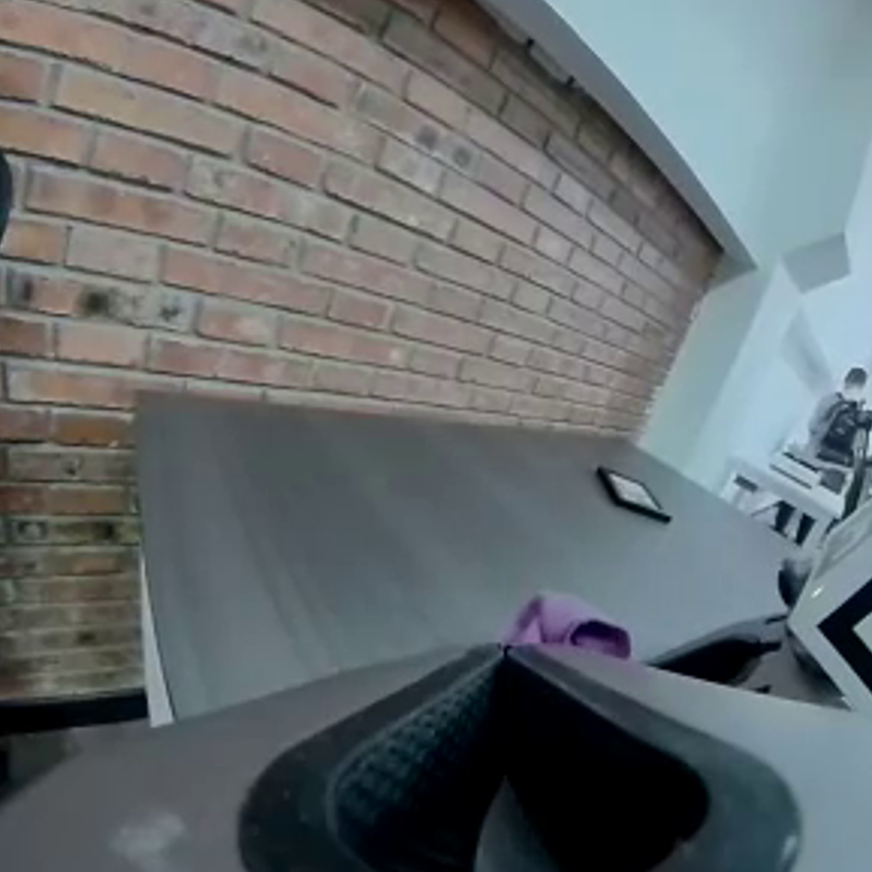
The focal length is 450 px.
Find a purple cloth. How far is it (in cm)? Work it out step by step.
Position in the image: (547, 620)
Edges: (516, 617), (621, 629)
Span in the image = √((621 - 516)² + (629 - 617)²) = 106 px
Physical span ≈ 5.3 cm
Distance from the camera = focal length · physical span / span in the image = 450 · 5.3 / 106 = 22.5 cm
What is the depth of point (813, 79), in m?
1.045
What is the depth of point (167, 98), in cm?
39.7
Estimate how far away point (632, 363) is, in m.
1.304
